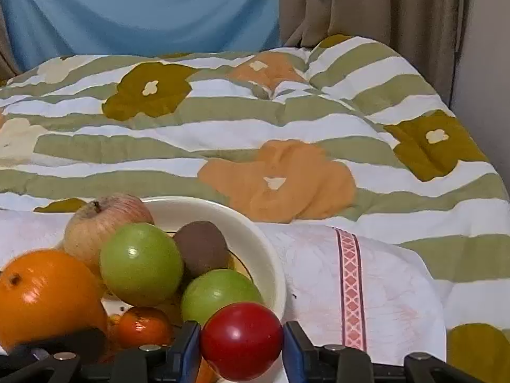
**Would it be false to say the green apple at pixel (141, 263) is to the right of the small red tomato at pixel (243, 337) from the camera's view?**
yes

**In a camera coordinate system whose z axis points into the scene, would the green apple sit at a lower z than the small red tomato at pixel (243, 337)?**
no

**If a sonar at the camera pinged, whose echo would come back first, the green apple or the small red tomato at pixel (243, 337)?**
the small red tomato

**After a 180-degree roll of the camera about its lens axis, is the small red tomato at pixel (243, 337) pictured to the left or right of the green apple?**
left

